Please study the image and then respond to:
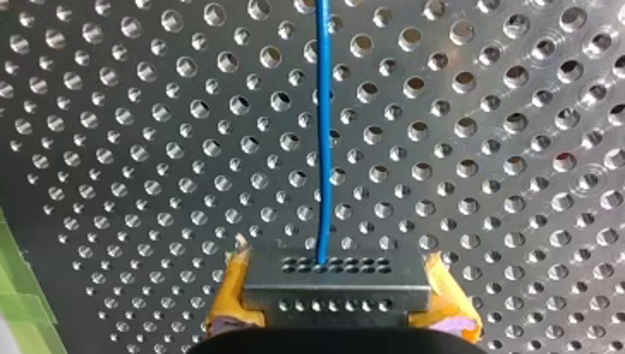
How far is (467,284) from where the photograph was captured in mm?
263

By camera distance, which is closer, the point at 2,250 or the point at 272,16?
the point at 272,16

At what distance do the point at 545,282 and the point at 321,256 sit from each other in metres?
0.171

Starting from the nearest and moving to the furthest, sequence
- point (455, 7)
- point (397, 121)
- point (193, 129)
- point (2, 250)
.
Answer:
point (455, 7) < point (397, 121) < point (193, 129) < point (2, 250)

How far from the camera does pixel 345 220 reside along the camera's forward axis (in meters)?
0.260

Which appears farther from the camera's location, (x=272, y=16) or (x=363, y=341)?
(x=272, y=16)

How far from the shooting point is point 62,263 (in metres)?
0.320

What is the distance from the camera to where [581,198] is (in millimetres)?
227

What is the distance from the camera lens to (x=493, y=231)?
0.804 ft

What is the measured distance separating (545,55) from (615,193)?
7.3cm

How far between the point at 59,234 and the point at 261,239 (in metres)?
0.124

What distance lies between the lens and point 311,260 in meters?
0.131

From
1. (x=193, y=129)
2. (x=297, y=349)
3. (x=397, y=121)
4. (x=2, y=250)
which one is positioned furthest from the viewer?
(x=2, y=250)

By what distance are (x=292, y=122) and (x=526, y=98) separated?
101 mm

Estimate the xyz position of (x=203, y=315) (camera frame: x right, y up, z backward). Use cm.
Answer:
(-6.7, -8.5, -31.6)

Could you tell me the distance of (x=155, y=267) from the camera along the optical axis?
304 millimetres

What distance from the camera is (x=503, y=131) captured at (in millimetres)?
220

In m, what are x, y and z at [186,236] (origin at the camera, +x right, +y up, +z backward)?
(-0.070, -0.033, -0.289)

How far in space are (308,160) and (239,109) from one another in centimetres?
4.0

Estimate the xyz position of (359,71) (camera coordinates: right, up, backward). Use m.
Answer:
(0.020, 0.045, -0.221)

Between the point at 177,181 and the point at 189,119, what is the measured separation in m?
0.037

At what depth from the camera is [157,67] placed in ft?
0.789
